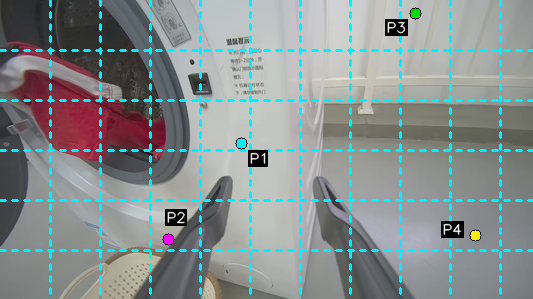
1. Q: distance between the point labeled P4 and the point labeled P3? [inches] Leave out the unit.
31.1
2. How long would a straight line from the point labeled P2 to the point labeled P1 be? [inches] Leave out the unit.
12.2
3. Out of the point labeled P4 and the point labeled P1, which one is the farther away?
point labeled P4
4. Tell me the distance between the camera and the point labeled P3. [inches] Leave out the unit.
29.4
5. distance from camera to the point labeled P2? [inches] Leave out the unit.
15.9
